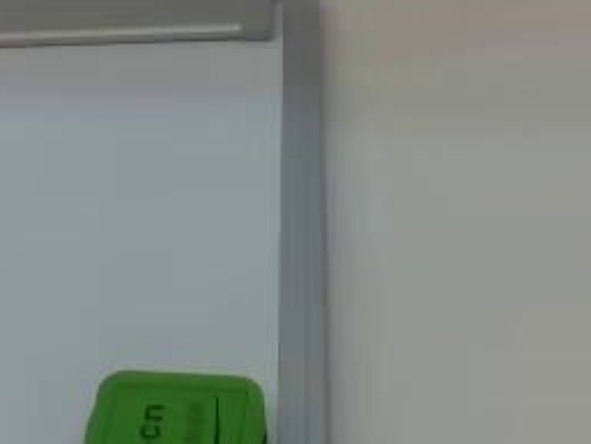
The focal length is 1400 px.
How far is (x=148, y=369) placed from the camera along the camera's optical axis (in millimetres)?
489

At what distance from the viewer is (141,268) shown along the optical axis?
20.62 inches

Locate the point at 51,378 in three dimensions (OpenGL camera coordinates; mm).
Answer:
(-86, -55, -487)

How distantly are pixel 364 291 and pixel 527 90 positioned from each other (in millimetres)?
130

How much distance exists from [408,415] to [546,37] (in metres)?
0.212

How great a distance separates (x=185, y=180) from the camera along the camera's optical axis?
0.556 m

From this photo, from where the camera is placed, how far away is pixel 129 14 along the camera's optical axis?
63.2cm

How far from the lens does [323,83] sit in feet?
1.960

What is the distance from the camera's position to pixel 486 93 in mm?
591

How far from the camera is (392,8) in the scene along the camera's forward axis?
0.635 meters

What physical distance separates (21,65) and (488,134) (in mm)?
203

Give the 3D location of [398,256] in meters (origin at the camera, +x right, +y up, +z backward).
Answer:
(0.038, -0.013, -0.525)

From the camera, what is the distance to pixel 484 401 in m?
0.478

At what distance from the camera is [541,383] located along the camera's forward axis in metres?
0.483

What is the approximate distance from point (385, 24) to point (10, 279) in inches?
8.28

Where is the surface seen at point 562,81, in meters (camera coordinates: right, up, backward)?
(0.109, 0.058, -0.594)
